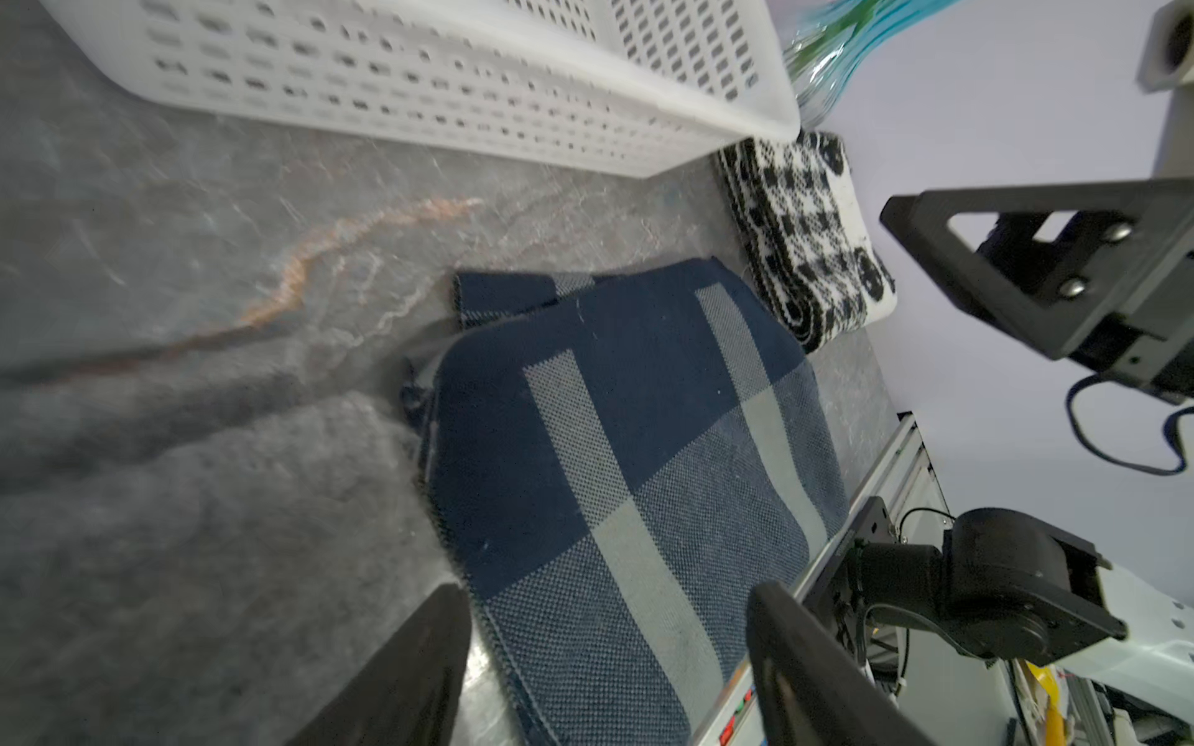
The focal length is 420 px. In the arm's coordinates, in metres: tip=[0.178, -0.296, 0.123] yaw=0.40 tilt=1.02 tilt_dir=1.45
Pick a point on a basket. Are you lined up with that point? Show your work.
Basket: pixel (615, 86)
Going straight down, the gripper lands at: (435, 575)
Error right in the image ≈ 0.009 m
Error up in the image ≈ 0.163 m
Image right, in the arm's axes = (cos(yaw), sin(yaw)) = (cos(0.40), sin(0.40)) = (0.921, 0.389)
Image up, in the arm's axes = (-sin(yaw), cos(yaw)) = (-0.389, 0.921)
Move = error right × image right + error up × image up = 0.009 × (0.921, 0.389) + 0.163 × (-0.389, 0.921) = (-0.055, 0.154) m
New position = tip + move = (0.178, -0.296) + (-0.055, 0.154) = (0.123, -0.142) m
Distance to move = √((-0.055)² + 0.154²) = 0.164 m
Lined up (within 0.02 m)? 0.164 ≥ 0.02, so no
